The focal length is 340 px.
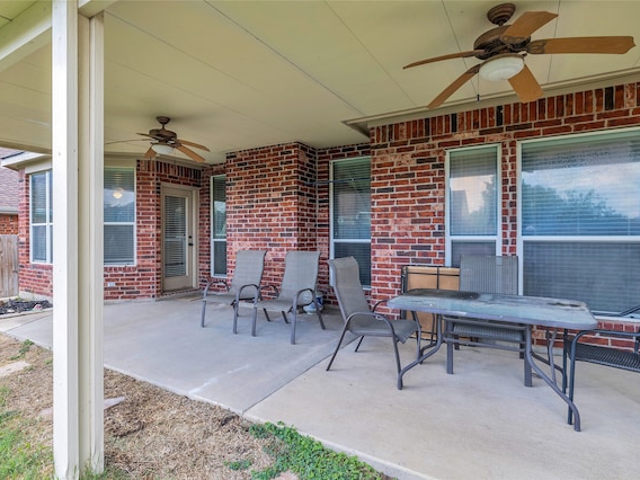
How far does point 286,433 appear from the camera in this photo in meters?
1.96

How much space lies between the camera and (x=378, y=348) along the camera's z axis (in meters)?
3.38

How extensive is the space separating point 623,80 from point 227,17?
134 inches

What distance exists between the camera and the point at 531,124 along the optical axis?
3475 millimetres

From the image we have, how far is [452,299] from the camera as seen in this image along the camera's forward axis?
2.81 metres

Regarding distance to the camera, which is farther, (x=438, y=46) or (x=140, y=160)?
(x=140, y=160)

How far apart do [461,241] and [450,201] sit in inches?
18.5

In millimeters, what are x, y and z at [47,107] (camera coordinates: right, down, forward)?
(-2872, -1398, 3538)

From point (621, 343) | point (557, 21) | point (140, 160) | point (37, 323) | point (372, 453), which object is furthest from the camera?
point (140, 160)

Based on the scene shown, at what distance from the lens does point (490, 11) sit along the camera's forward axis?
2090 millimetres

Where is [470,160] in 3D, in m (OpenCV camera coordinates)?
(1.65, -0.87, 3.80)

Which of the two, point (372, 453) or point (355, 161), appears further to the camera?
point (355, 161)

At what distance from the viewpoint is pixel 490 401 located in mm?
2334

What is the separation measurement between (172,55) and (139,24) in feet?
1.28

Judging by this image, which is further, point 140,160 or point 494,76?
point 140,160

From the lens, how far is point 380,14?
210cm

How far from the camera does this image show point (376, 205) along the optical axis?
420 cm

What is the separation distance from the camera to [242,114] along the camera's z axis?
383 cm

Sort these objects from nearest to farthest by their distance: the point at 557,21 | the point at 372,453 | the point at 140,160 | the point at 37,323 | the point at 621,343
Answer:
1. the point at 372,453
2. the point at 557,21
3. the point at 621,343
4. the point at 37,323
5. the point at 140,160

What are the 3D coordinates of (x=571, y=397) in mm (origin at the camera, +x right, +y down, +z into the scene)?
(1506, 940, 2090)

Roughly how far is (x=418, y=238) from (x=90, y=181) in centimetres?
326

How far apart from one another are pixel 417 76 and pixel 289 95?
119 cm

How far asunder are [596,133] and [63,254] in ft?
13.9
